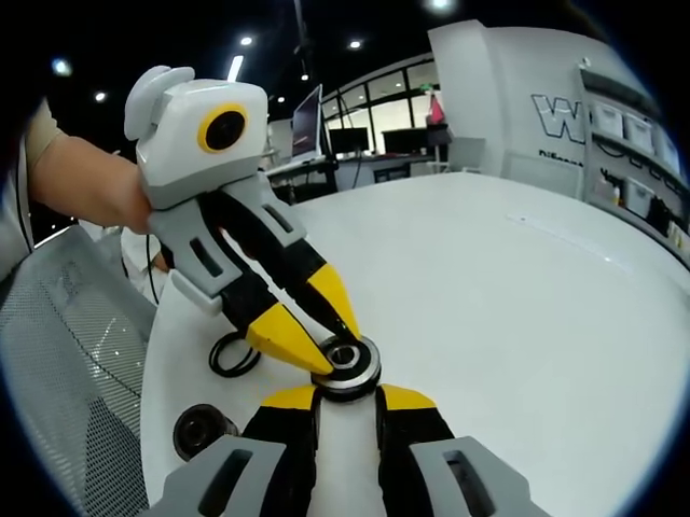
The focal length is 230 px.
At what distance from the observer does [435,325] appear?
162 millimetres

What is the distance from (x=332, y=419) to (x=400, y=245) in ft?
0.749

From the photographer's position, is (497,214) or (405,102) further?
(405,102)

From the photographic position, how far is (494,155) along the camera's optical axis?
1.648m

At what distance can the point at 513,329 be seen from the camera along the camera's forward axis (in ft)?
0.463

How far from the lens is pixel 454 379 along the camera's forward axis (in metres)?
0.120

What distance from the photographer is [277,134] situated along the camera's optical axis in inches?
152.72

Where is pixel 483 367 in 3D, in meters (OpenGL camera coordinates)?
(0.089, -0.062, -0.121)

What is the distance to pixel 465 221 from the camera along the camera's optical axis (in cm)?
34.0

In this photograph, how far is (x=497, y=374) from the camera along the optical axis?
11.4 cm

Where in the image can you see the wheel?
[346, 366]

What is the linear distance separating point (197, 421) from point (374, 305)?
0.162 metres

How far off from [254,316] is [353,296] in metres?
0.120

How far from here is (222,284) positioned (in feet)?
0.318

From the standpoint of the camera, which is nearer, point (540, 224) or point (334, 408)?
point (334, 408)

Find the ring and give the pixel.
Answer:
(232, 352)

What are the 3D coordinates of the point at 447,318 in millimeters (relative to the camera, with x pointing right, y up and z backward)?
(80, -35, -167)

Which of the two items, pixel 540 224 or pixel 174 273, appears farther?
pixel 540 224

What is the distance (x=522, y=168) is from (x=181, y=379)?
4.309 ft
